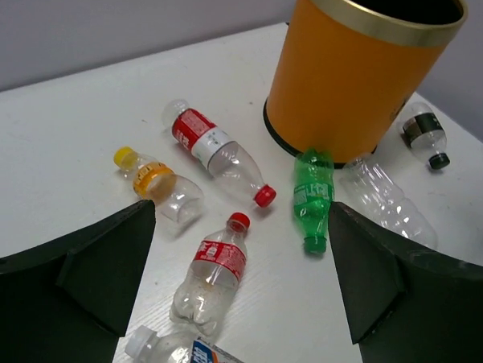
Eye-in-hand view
If the robot picked up the green bottle at column 313, row 197, it would carry it to the small red-labelled bottle at column 226, row 159 by moving it to the left in the frame.
The gripper backs away from the red cap at column 267, row 194 by moving to the left.
